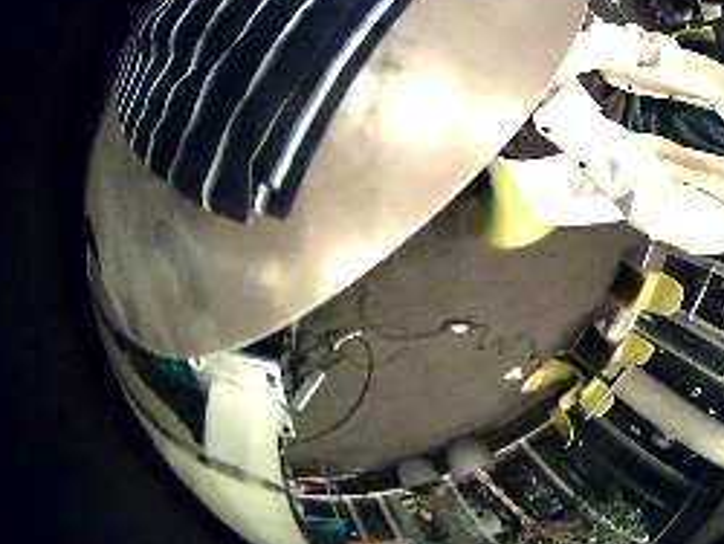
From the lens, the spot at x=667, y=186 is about 7.9cm away.
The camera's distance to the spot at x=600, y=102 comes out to 15.4cm.
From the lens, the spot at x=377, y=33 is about 7.1cm away.
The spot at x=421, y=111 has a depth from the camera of 9.6cm.
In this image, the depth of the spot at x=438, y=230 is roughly 91.6cm.
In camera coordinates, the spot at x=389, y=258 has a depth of 97.4cm.
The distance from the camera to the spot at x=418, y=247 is 95.3cm.
